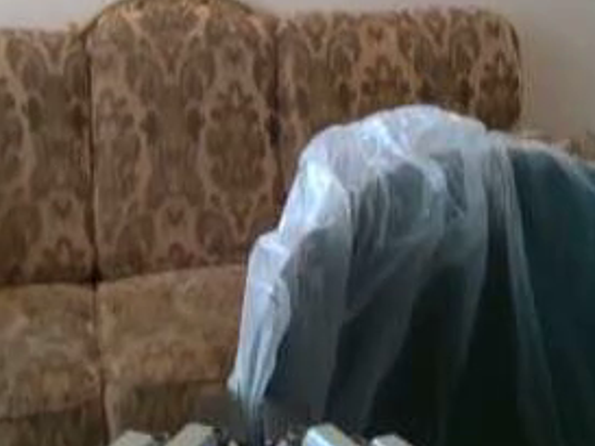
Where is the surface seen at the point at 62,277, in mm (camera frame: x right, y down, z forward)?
(-607, 103, 1748)

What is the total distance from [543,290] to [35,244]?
5.388 feet

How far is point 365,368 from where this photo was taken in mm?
262

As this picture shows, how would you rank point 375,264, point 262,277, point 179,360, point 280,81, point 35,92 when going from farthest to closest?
point 280,81 → point 35,92 → point 179,360 → point 375,264 → point 262,277

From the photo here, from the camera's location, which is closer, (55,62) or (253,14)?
(55,62)

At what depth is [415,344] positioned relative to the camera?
267 millimetres

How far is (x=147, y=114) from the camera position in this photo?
183.7cm

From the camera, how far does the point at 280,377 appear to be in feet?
0.73

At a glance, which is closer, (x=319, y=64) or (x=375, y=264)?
(x=375, y=264)

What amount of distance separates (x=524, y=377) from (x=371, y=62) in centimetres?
177.2

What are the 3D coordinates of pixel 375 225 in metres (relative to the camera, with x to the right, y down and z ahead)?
(0.026, 0.000, 0.256)

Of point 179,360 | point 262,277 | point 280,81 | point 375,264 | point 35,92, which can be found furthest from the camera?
point 280,81

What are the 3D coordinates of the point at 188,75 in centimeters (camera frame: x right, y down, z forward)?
(-30.2, -30.1, 187.0)

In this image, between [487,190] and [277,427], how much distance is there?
10.9cm

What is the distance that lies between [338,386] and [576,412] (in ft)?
0.29

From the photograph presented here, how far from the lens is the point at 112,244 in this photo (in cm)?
180.0

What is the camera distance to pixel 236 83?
1913 millimetres

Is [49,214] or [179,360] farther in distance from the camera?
[49,214]

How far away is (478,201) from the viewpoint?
0.873ft

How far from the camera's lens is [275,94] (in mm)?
1959

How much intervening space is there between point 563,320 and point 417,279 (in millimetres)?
56

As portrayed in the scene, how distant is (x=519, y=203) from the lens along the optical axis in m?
0.27

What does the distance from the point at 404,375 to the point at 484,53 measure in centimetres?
194.4
